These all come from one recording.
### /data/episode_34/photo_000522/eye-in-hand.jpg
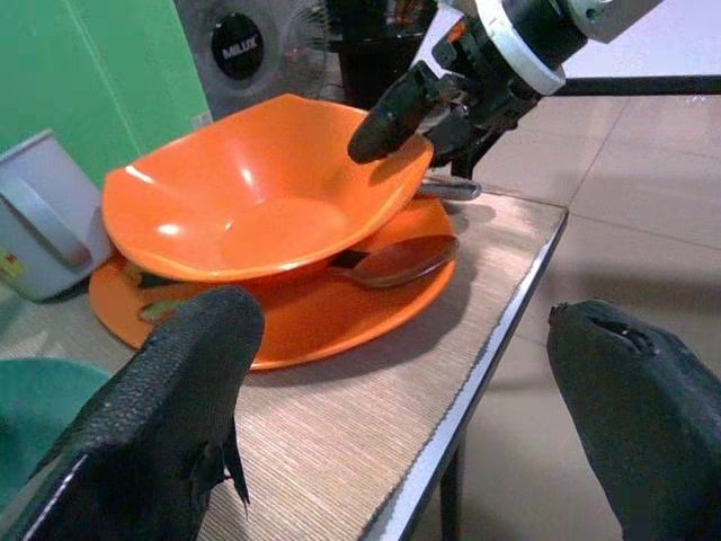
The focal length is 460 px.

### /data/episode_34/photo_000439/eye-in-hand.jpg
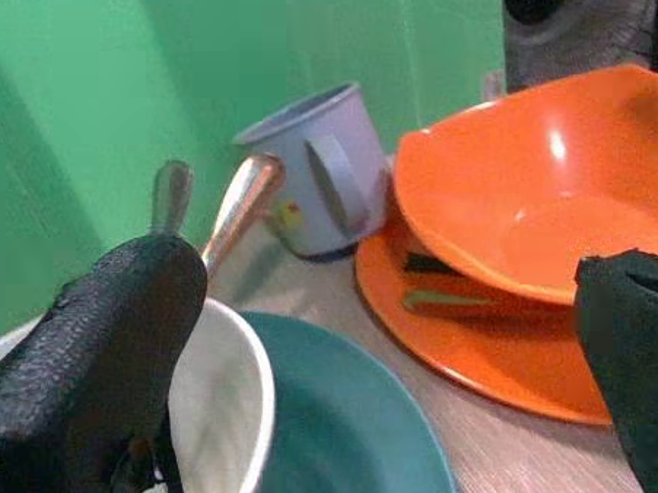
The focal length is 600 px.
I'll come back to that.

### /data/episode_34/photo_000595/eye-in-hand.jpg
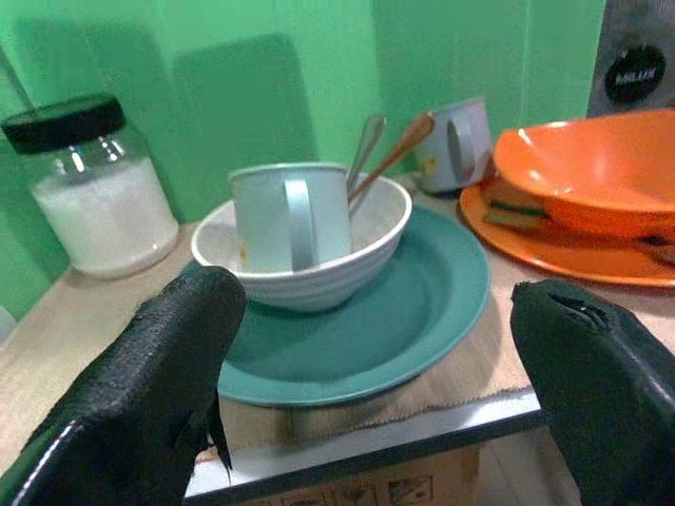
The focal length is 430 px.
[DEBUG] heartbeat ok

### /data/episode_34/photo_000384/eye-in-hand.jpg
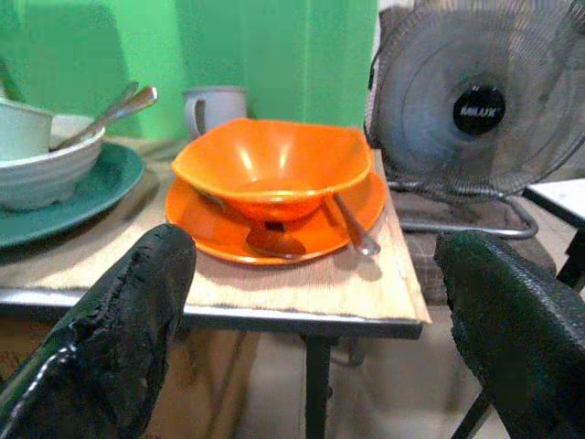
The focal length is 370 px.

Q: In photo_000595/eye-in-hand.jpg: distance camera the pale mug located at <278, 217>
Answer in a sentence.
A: The camera is 9.8 inches from the pale mug located at <278, 217>.
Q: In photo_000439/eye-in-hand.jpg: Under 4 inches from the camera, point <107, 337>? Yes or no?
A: Yes
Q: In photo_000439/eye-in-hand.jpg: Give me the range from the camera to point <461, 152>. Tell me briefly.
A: Roughly 13.6 inches.
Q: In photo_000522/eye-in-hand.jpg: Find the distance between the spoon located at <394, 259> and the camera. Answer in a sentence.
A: The camera is 11.0 inches from the spoon located at <394, 259>.
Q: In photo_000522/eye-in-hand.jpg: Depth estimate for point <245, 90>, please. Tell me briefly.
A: About 30.0 inches.
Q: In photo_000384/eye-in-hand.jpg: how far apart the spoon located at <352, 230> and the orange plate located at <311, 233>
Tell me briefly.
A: Straight line: 1.4 inches.
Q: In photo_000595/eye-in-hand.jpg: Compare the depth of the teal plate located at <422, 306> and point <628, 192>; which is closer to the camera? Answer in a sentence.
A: The teal plate located at <422, 306> is the nearer one.
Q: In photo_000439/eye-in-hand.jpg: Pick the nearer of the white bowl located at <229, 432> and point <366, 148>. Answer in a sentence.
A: The white bowl located at <229, 432> is closer.
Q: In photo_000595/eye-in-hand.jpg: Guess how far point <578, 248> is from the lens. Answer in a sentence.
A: It's about 13.3 inches away.
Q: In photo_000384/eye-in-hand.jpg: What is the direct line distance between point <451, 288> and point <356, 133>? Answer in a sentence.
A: They're about 12.1 inches apart.
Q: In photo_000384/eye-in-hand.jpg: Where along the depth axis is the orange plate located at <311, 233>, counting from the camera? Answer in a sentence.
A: It's about 12.8 inches away.
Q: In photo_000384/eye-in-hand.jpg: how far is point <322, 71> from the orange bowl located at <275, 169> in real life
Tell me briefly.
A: 6.5 inches
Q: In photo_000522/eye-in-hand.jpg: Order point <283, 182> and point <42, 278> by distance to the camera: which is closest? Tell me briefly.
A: point <42, 278>
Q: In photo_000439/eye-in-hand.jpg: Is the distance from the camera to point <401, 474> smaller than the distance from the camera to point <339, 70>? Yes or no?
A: Yes
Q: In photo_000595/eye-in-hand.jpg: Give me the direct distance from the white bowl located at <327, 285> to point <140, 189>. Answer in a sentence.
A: That's roughly 10.0 inches.
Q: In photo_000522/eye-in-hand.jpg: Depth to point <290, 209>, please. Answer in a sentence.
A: I'd say 13.3 inches.
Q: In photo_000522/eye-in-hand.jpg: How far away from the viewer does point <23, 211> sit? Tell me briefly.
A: 10.1 inches, roughly.
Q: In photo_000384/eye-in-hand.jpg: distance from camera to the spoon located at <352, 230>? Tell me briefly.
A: Depth: 12.4 inches.
